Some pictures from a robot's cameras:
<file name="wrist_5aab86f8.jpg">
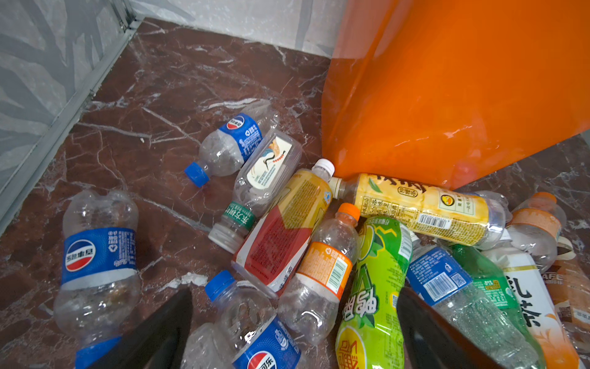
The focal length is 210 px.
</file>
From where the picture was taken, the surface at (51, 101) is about 35 centimetres away.
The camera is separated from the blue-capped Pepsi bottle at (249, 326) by 20 centimetres.
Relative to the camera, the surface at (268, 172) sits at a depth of 27 centimetres.
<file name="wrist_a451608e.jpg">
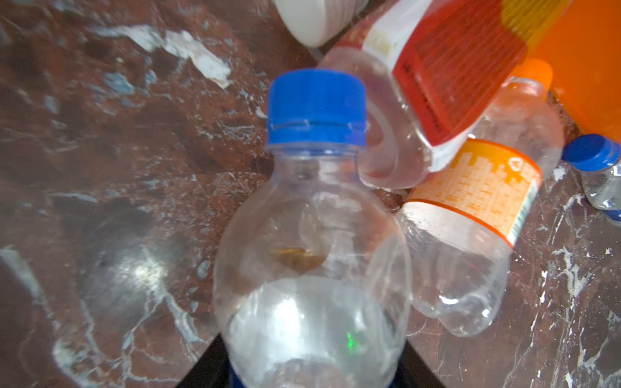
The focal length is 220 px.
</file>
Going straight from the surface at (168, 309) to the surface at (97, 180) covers 7 centimetres.
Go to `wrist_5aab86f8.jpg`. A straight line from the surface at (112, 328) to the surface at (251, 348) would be 14 centimetres long.
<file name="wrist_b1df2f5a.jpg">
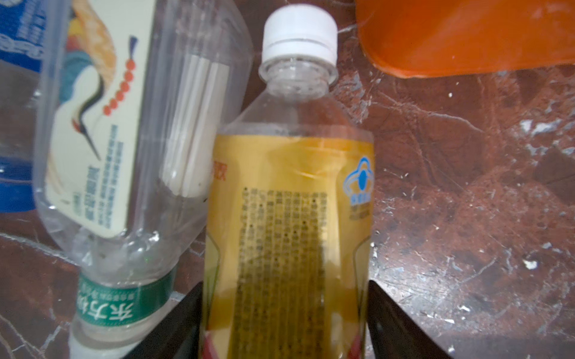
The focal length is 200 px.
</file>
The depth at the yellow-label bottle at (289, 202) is 6 centimetres.
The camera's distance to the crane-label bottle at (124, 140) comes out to 6 centimetres.
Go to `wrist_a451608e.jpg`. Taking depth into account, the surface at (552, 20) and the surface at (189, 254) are 20 centimetres apart.
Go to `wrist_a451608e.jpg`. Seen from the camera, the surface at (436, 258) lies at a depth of 10 centimetres.
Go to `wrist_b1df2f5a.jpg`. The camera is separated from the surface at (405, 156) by 11 centimetres.
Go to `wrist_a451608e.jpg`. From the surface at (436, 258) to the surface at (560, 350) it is 31 centimetres.
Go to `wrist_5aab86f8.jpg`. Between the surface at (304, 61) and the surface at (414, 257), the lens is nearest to the surface at (414, 257).
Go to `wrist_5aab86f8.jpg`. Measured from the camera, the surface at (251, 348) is 19 centimetres away.
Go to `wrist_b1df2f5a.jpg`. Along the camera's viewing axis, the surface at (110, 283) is 8 centimetres out.
